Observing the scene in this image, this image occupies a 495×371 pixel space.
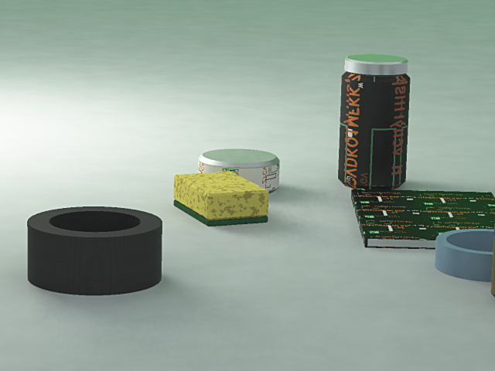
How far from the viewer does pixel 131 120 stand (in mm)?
2145

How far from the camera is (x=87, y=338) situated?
1.24 meters

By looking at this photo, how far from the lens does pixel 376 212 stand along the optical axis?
162.6 centimetres

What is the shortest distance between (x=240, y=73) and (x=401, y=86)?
84.9cm

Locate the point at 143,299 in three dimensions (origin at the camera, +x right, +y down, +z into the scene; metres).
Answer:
(-0.083, 0.091, 1.341)

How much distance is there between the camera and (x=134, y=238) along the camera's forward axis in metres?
1.35

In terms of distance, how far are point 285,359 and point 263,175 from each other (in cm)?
54.1

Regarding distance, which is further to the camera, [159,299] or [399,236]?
[399,236]

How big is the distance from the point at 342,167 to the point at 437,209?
0.17 metres

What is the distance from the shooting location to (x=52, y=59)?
2677mm

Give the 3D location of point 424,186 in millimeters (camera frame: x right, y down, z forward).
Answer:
(188, 1, 1793)

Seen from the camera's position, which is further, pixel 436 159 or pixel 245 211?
pixel 436 159

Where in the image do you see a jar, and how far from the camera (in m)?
[373, 122], 1.746 m

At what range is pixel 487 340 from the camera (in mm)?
1256

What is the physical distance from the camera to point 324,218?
163.6 centimetres

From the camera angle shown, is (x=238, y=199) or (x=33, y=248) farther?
(x=238, y=199)

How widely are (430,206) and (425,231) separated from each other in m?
0.11

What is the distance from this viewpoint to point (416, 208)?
5.403ft
